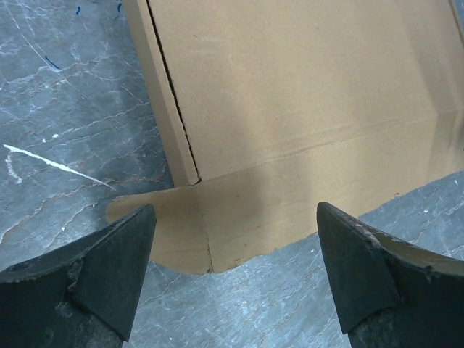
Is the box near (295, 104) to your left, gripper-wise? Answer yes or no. No.
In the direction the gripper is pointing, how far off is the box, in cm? 6.1
